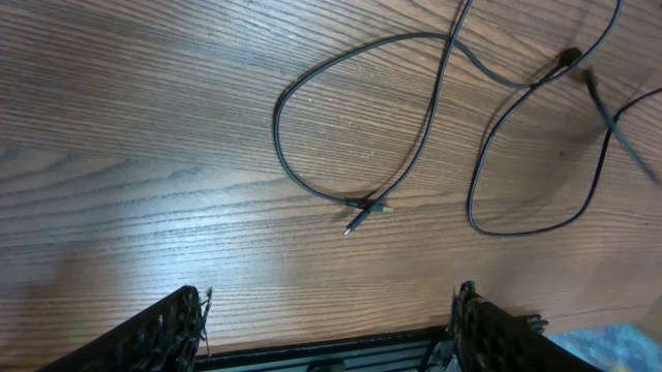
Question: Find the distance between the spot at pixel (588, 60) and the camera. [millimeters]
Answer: Approx. 355 mm

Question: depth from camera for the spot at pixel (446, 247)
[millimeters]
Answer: Approx. 404 mm

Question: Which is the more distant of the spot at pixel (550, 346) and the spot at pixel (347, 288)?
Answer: The spot at pixel (347, 288)

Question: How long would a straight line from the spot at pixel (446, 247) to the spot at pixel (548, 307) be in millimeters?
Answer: Approx. 315 mm

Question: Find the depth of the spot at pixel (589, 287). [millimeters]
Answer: Approx. 592 mm

